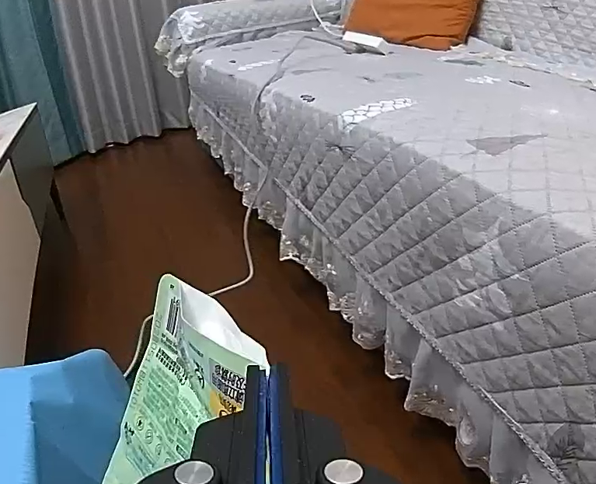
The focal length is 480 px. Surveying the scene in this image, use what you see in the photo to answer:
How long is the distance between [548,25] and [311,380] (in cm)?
95.1

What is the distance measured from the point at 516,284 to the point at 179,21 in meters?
1.558

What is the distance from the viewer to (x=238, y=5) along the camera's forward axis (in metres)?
1.609

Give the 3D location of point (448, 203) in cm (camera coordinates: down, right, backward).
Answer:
(-4.0, 15.2, -46.4)

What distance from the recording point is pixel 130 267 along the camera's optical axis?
116.1 cm

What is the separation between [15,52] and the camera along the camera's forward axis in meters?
1.682

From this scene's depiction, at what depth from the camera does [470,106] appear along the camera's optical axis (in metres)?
0.617

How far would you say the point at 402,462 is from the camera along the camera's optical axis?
0.618 m

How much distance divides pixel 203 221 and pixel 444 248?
963 mm

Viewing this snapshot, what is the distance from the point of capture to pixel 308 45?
1.334 metres

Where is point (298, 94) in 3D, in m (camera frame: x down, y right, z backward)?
(-0.257, 0.002, -0.804)

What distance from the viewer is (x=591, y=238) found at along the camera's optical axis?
1.040ft

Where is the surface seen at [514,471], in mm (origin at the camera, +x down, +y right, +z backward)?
(247, 243, -442)

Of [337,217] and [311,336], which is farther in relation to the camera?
[311,336]

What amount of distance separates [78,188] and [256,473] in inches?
73.60

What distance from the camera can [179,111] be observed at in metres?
2.185

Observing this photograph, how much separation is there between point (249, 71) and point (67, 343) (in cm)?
73.6

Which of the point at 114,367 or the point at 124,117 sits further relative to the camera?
the point at 124,117

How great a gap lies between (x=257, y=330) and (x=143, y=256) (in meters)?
0.464

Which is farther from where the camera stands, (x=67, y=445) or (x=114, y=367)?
(x=114, y=367)

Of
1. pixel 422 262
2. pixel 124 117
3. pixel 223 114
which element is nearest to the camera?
pixel 422 262

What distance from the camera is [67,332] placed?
37.41 inches

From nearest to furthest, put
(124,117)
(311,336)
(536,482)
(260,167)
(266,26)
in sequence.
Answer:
(536,482) < (311,336) < (260,167) < (266,26) < (124,117)
